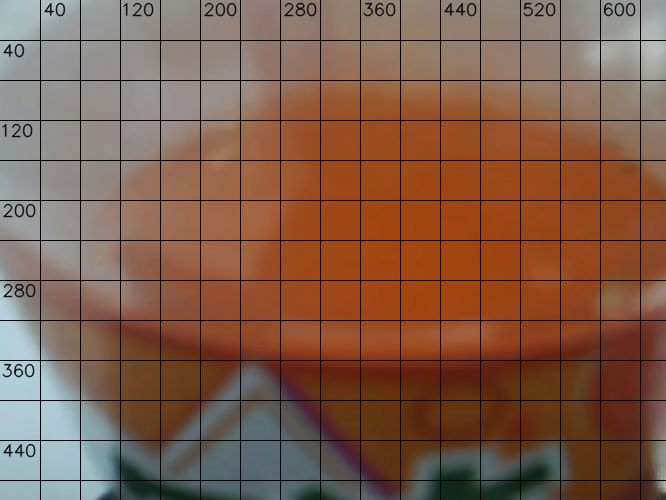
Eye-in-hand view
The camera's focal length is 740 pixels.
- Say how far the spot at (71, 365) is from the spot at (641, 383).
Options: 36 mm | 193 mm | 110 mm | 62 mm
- 193 mm
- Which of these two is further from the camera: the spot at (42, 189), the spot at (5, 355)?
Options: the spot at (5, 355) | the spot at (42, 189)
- the spot at (42, 189)
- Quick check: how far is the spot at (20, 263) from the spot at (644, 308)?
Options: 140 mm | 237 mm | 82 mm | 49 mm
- 237 mm
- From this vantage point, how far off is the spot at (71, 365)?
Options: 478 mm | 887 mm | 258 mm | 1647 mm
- 258 mm
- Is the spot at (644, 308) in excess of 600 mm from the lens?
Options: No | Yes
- No
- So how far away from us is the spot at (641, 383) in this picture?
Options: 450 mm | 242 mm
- 242 mm
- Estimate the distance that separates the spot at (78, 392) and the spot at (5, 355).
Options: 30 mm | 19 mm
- 30 mm
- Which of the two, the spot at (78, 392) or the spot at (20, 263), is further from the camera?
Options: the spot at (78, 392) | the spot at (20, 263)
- the spot at (20, 263)
